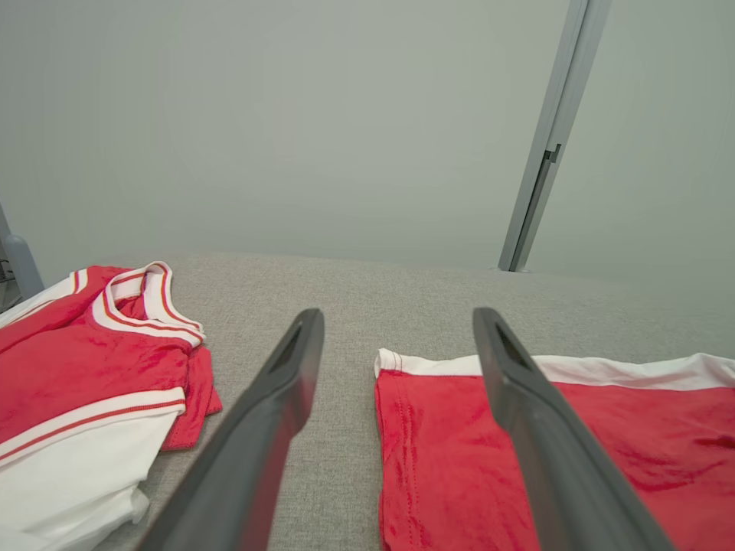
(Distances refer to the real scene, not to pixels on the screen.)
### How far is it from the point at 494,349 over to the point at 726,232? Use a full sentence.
A straight line from the point at 494,349 to the point at 726,232 would be 39.1 inches long.

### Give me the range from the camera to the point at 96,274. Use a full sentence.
The photo places the point at 96,274 at a depth of 15.3 inches.

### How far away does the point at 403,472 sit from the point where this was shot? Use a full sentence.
The camera is separated from the point at 403,472 by 8.1 inches.

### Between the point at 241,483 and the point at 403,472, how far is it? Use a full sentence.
The Euclidean distance from the point at 403,472 to the point at 241,483 measures 6.4 inches.

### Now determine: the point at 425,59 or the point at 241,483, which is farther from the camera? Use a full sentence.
Between the point at 425,59 and the point at 241,483, the one lying at greater depth is the point at 425,59.

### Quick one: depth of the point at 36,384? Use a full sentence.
By my estimate, the point at 36,384 is 9.5 inches from the camera.

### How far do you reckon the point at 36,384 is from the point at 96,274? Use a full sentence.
The point at 36,384 and the point at 96,274 sit about 6.9 inches from each other.

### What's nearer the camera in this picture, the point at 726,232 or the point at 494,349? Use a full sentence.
Out of the point at 726,232 and the point at 494,349, closest to the camera is the point at 494,349.

